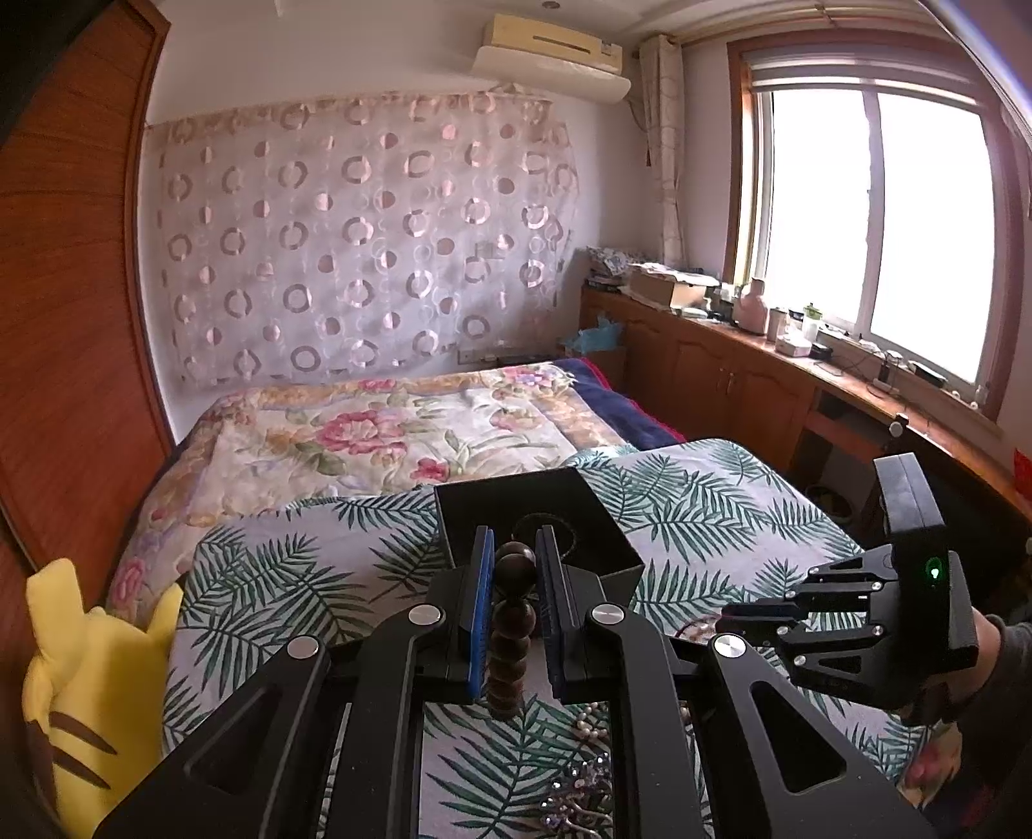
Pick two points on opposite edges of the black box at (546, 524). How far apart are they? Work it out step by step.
Actual span: about 16.0 cm
Opposite edges: (435, 497), (630, 545)
Span in the image = sqrt((630 - 435)^2 + (545 - 497)^2) = 201 px
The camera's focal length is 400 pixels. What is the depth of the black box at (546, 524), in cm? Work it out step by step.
Depth = focal length * actual span / span in the image = 400 * 16.0 / 201 = 31.8 cm
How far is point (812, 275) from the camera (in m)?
1.376
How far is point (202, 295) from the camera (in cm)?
143.3
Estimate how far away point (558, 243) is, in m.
2.044
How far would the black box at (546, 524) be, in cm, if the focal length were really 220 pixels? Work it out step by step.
Depth = focal length * actual span / span in the image = 220 * 16.0 / 201 = 17.5 cm
